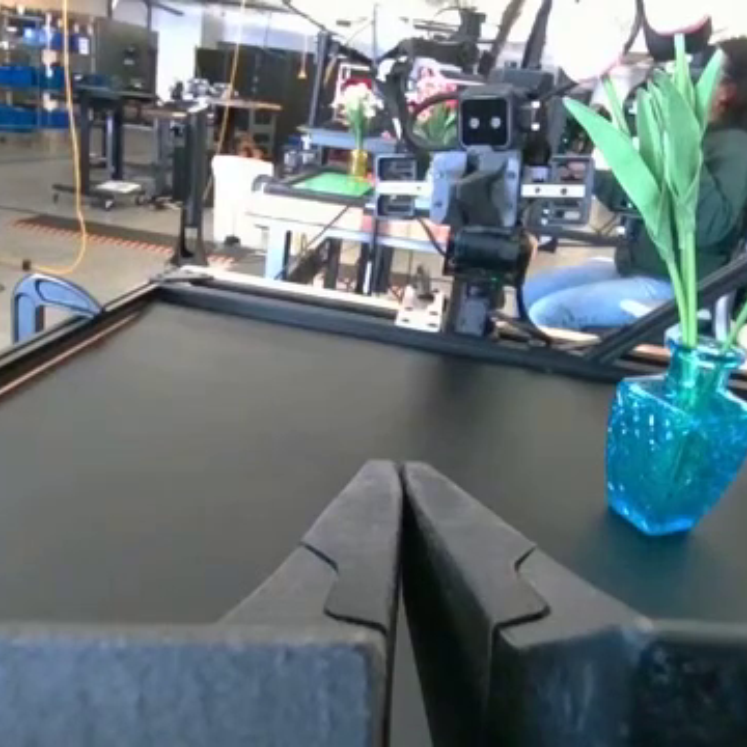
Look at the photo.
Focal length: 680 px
Query: How far does the blue vase at (x=681, y=432) lie from the point of view of this shot?
Result: About 410 mm.
Query: How long do you think the blue vase at (x=681, y=432) is?
Result: About 126 mm.
